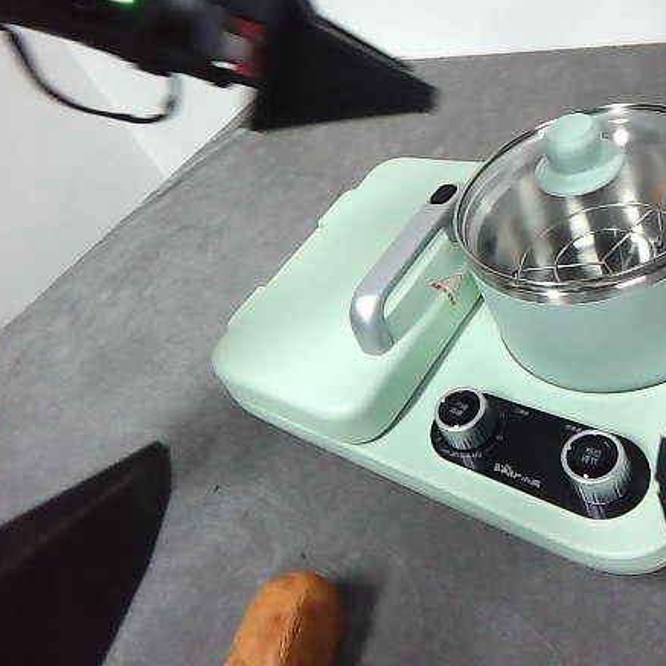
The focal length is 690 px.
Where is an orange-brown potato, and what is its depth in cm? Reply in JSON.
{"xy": [282, 622], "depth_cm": 38.7}
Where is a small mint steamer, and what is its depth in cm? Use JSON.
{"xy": [614, 317], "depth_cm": 35.9}
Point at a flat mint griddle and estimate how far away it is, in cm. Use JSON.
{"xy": [326, 317], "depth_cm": 49.4}
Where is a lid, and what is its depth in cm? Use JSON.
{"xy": [592, 201], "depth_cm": 38.5}
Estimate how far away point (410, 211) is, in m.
0.55
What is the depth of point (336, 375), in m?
0.45
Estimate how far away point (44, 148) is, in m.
1.44
